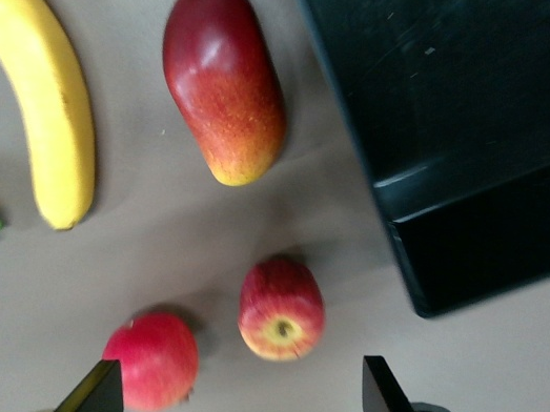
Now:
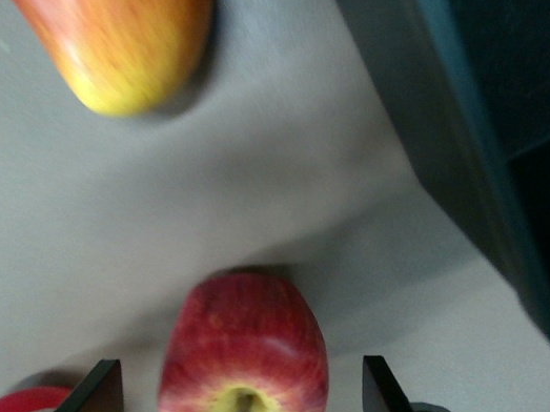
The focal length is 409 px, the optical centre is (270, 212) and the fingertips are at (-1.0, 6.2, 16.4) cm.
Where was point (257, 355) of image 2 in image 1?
[293, 305]
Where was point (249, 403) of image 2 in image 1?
[285, 326]
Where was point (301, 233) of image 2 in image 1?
[313, 239]
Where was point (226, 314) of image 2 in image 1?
[278, 284]
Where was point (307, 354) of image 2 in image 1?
[315, 305]
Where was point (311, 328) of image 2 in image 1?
[317, 292]
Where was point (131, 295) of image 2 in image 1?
[215, 266]
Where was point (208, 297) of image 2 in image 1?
[266, 274]
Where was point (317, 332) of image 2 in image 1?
[319, 294]
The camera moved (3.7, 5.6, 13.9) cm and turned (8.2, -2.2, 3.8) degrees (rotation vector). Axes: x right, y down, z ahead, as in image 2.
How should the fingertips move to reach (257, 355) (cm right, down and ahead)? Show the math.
Match in image 1: (293, 305)
Lens distortion: small
Without the rotation = (293, 305) rotated by (-8.2, 2.2, -3.8) degrees = (319, 367)
Shift in x = 319 − 257 = 62 px
Pixels from centre = 319 − 270 = 49 px
Depth = (focal length × move right − pixels from centre × move ahead) / shift = (409 × 3.7 − 49 × 13.9) / 62 = (1513.3 − 681.1) / 62 = 832.2 / 62 = 13.4 cm
Right of the camera = (x − centre x) × depth / focal length = (257 − 270) × 13.4 / 409 = -0.4 cm
Down from the camera = (y − centre y) × depth / focal length = (355 − 212) × 13.4 / 409 = 4.7 cm
From the fingertips = (right, down, depth) − fingertips = (-0.4, 4.7, 13.4) − (-1.0, 6.2, 16.4) = (0.6, -1.5, -3.0) cm
Between the fingers? maybe
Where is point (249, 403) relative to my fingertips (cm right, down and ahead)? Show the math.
Match in image 1: (285, 326)
Lens distortion: small
Without the rotation = (285, 326) rotated by (-8.2, 2.2, -3.8) degrees = (312, 391)
Shift in x = 312 − 249 = 63 px
Pixels from centre = 312 − 270 = 42 px
Depth = (focal length × move right − pixels from centre × move ahead) / shift = (409 × 3.7 − 42 × 13.9) / 63 = (1513.3 − 583.8) / 63 = 929.5 / 63 = 14.8 cm
Right of the camera = (x − centre x) × depth / focal length = (249 − 270) × 14.8 / 409 = -0.8 cm
Down from the camera = (y − centre y) × depth / focal length = (403 − 212) × 14.8 / 409 = 6.9 cm
From the fingertips = (right, down, depth) − fingertips = (-0.8, 6.9, 14.8) − (-1.0, 6.2, 16.4) = (0.2, 0.7, -1.6) cm
Between the fingers? yes
